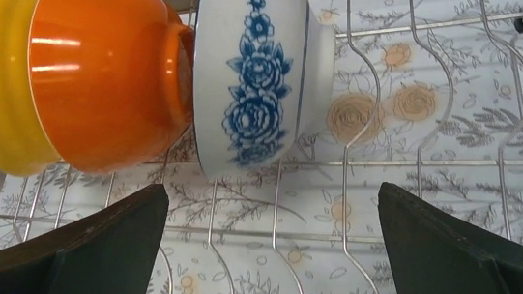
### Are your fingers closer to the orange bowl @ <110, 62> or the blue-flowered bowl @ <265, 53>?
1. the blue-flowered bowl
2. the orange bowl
1

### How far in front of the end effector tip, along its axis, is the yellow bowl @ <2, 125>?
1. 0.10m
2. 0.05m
2

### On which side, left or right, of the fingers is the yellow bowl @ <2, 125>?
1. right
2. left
2

